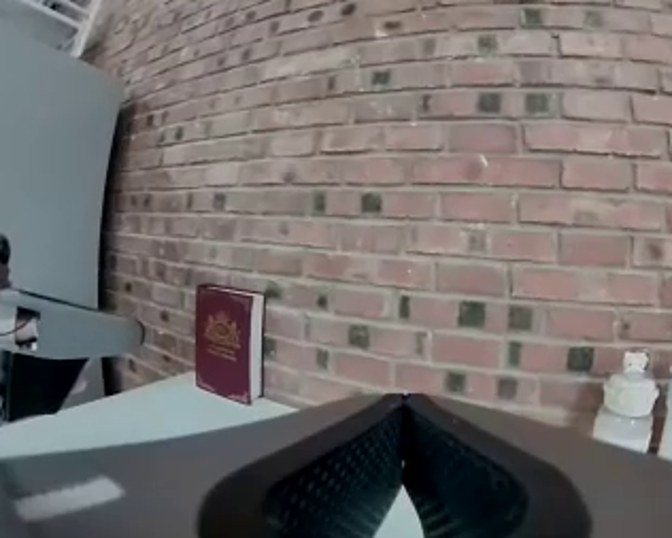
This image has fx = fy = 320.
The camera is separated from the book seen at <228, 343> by 64.0 cm.
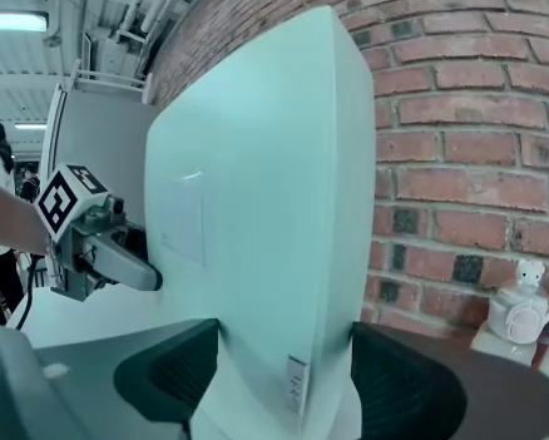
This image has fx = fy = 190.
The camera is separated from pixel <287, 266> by 6.4 cm.
